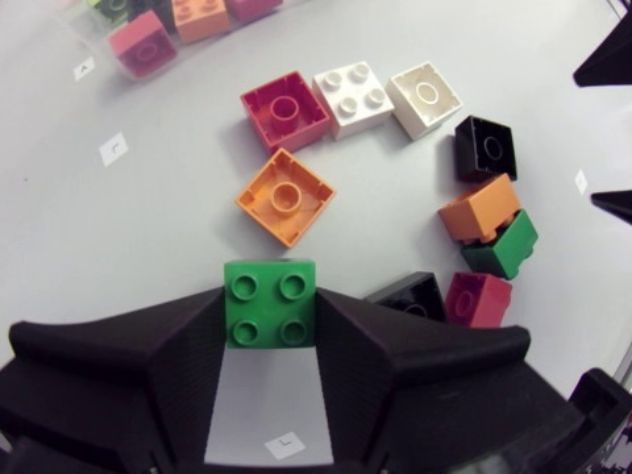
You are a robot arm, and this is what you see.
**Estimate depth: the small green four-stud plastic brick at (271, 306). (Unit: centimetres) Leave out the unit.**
9.7

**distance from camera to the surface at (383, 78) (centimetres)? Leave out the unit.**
15.7

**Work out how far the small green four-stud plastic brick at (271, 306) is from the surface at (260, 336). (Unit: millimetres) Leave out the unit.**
12

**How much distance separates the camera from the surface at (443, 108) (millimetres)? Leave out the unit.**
140

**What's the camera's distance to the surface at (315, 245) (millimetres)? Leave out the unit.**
147

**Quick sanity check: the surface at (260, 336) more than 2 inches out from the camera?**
Yes.

